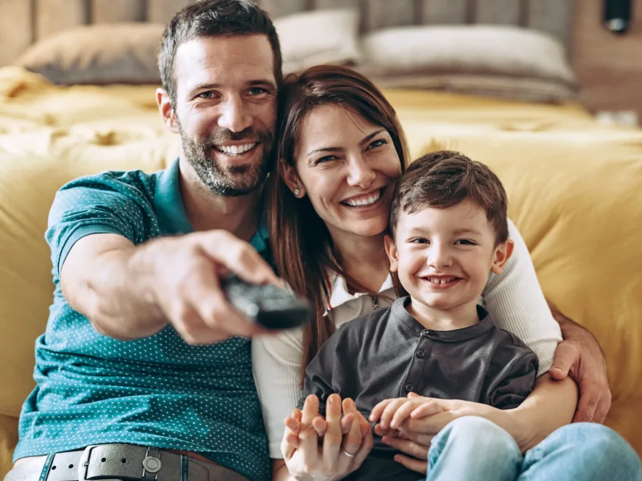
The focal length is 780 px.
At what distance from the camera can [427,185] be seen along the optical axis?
115 centimetres

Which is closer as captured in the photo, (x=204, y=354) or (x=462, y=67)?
(x=204, y=354)

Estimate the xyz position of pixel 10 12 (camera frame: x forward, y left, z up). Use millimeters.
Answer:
(3437, 1357, 998)

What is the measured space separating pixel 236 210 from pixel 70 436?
0.46 meters

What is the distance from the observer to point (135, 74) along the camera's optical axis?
9.88 feet

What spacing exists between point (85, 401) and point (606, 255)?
889 mm

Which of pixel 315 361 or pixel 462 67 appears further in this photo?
pixel 462 67

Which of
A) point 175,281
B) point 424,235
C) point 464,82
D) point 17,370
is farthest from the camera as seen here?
point 464,82

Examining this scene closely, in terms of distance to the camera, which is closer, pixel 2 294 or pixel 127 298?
pixel 127 298

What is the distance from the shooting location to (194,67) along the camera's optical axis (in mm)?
1330

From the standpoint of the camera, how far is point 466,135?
1.62m

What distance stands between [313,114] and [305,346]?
1.23 ft

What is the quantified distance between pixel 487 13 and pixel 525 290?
2512 millimetres

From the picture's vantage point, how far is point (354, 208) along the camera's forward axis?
1247mm

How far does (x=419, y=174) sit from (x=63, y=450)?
2.19 feet

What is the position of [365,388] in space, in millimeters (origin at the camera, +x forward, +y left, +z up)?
(1133, -65, -216)

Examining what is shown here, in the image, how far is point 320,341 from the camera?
124cm

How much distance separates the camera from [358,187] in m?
1.23

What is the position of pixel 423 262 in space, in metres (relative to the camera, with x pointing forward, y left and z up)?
(1.13, -0.15, -0.03)

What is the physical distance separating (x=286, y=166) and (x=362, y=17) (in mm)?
2342

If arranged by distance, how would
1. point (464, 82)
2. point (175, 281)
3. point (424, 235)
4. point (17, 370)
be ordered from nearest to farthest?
1. point (175, 281)
2. point (424, 235)
3. point (17, 370)
4. point (464, 82)

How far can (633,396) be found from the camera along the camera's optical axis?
127 centimetres

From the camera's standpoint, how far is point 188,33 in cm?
135
